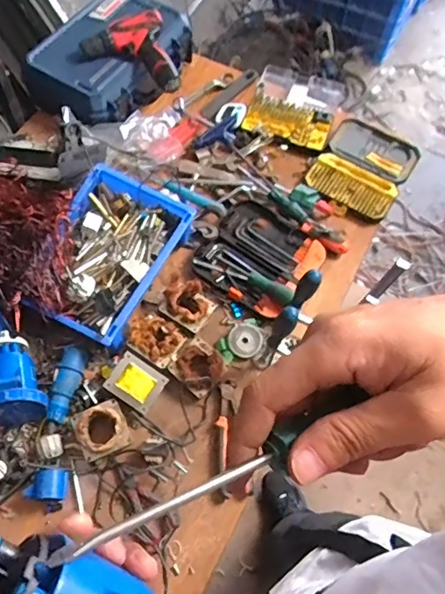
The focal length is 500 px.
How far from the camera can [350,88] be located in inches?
102.61

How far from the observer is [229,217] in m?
1.047

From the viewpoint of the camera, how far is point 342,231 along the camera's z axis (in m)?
1.110

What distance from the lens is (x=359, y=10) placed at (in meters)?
2.572

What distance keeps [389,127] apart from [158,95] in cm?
180.9

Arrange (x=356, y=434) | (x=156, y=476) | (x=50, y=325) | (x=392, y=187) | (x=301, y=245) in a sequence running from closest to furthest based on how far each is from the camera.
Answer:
(x=356, y=434), (x=156, y=476), (x=50, y=325), (x=301, y=245), (x=392, y=187)

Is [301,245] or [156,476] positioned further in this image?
[301,245]

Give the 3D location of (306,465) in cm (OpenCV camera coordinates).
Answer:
(3.3, 6.7, 19.6)

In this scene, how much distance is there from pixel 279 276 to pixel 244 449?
81.5cm

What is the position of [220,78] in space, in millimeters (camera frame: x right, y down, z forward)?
(-9, -529, 1272)

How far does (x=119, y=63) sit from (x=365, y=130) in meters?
0.573

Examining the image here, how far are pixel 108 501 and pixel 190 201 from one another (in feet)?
1.999

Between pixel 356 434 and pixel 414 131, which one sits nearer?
pixel 356 434

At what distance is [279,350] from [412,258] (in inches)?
57.20

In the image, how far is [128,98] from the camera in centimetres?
112.4

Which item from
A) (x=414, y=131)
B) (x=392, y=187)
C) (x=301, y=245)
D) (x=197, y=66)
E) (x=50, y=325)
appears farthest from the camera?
(x=414, y=131)

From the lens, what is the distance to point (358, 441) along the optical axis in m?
0.196

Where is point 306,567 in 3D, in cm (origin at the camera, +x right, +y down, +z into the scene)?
(10.4, 33.6, 60.8)

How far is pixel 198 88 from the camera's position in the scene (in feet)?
4.103

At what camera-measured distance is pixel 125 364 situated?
0.831 m

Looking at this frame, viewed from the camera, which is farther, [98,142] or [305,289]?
[98,142]

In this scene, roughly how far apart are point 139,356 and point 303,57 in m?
2.096

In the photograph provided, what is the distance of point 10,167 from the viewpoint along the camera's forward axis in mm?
857
